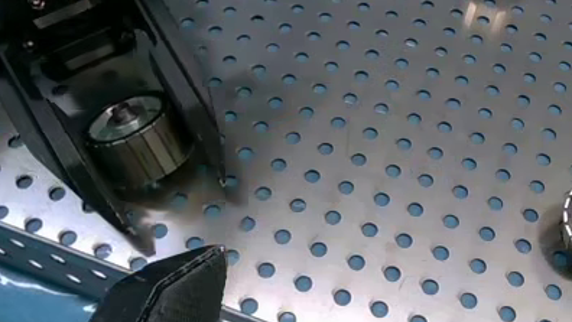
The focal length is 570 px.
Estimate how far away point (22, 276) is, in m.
0.207
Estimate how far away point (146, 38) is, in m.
0.263
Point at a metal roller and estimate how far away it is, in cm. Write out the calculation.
Location: (137, 145)
Endpoints: (113, 105), (160, 179)
Apparent size = √((160 - 113)² + (179 - 105)²) = 88 px
Physical size ≈ 3.5 cm
Distance = focal length · physical size / apparent size = 570 · 3.5 / 88 = 22.7 cm
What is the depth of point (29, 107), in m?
0.198
